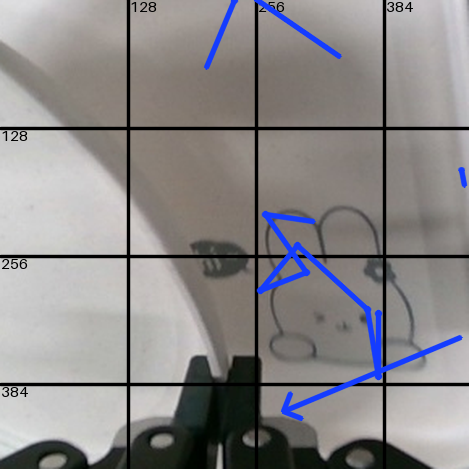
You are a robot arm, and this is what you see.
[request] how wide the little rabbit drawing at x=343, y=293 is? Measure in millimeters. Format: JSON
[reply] {"answer_mm": 48}
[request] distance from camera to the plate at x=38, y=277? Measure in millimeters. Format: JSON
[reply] {"answer_mm": 180}
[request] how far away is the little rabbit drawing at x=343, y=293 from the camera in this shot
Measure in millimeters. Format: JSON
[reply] {"answer_mm": 219}
